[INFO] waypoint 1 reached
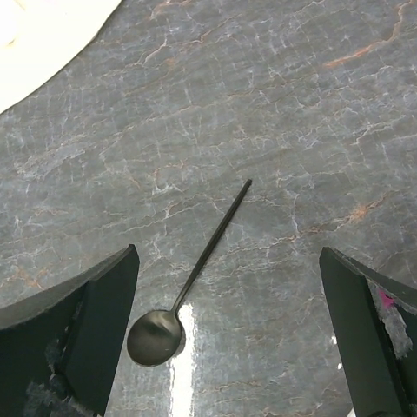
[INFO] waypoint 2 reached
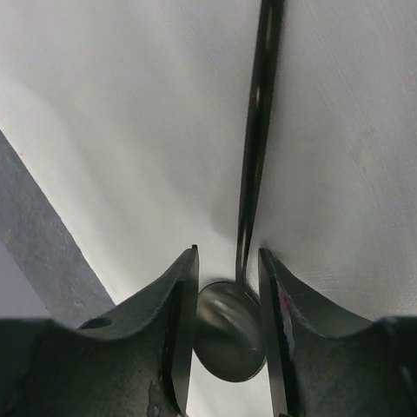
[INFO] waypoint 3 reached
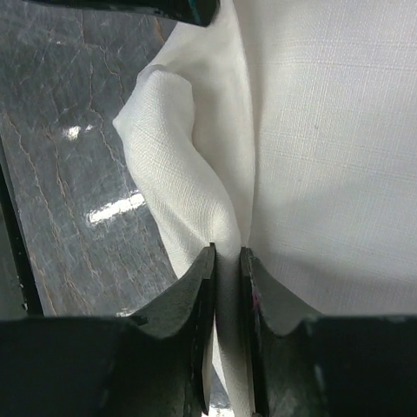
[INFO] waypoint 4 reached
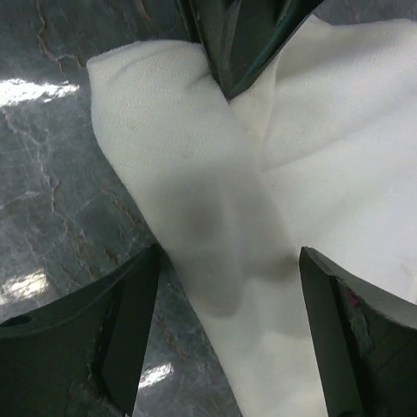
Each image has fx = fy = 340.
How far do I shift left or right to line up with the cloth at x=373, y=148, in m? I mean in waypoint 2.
right 0.045

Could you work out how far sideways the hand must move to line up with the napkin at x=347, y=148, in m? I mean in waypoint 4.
right 0.064

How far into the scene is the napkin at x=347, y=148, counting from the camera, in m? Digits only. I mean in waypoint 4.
0.183

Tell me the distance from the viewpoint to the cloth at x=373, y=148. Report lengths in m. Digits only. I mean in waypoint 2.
0.102

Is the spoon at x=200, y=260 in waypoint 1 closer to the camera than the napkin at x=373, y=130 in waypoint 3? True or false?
false

